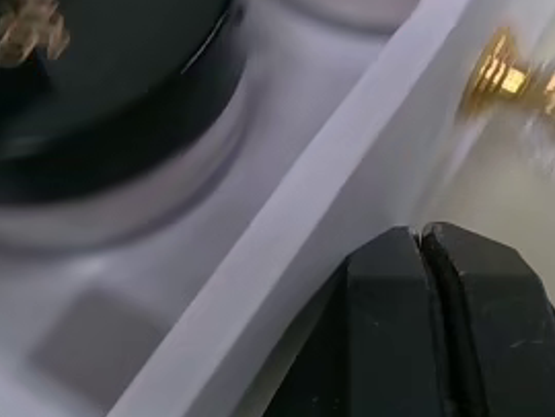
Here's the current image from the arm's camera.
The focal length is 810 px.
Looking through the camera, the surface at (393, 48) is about 7.6 cm away.
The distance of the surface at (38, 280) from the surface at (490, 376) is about 7.0 cm.
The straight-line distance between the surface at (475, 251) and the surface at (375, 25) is 6.0 cm.
